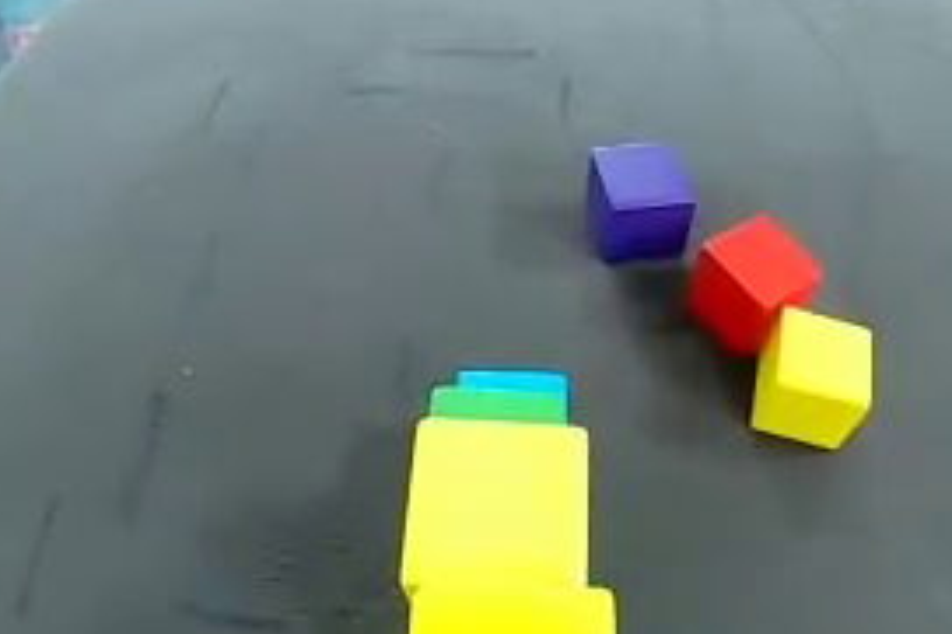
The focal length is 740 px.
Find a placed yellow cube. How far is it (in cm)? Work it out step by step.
Location: (495, 495)
Edge pixels: (407, 506), (586, 506)
Size in pixels = 586 − 407 = 179 px
Physical size ≈ 3.0 cm
Distance from the camera = focal length × physical size / size in pixels = 740 × 3.0 / 179 = 12.4 cm
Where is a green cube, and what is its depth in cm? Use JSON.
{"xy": [495, 401], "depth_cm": 16.7}
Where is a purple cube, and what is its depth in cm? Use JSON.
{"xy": [635, 187], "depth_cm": 23.9}
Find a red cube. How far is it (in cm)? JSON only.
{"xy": [750, 274], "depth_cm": 22.1}
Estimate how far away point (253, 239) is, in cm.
26.6
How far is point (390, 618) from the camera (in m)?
0.201
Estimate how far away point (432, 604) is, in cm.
11.4
